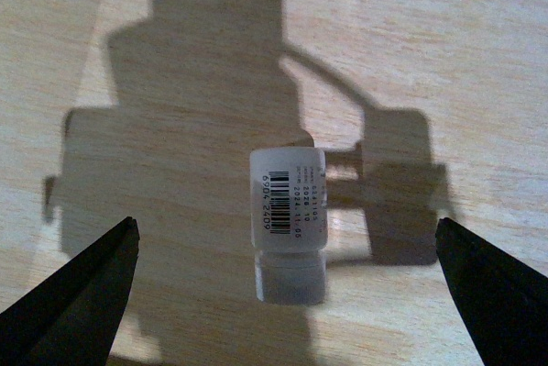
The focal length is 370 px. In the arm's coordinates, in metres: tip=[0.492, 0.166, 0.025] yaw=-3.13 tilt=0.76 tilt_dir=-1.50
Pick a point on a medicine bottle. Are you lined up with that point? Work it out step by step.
Medicine bottle: pixel (290, 225)
Where the gripper would land if it went straight down: (281, 233)
Error right in the image ≈ 0.003 m
Error up in the image ≈ 0.003 m
Image right, in the arm's axes = (cos(yaw), sin(yaw)) = (cos(-3.13), sin(-3.13)) = (-1.000, -0.012)
Image up, in the arm's axes = (-sin(yaw), cos(yaw)) = (0.012, -1.000)
Move = error right × image right + error up × image up = 0.003 × (-1.000, -0.012) + 0.003 × (0.012, -1.000) = (-0.003, -0.003) m
Target = tip + move = (0.492, 0.166) + (-0.003, -0.003) = (0.489, 0.163) m
Length of the move = √((-0.003)² + (-0.003)²) = 0.004 m
Lined up (within 0.02 m)? 0.004 < 0.02, so yes
